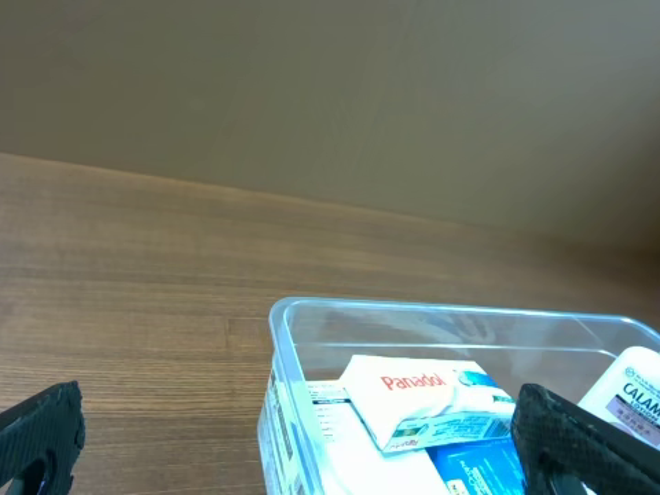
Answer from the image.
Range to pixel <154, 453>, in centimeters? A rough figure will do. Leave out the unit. 25
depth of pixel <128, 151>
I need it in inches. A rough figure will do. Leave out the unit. 22
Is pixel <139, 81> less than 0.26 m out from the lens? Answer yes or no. no
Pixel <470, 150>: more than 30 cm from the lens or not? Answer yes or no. yes
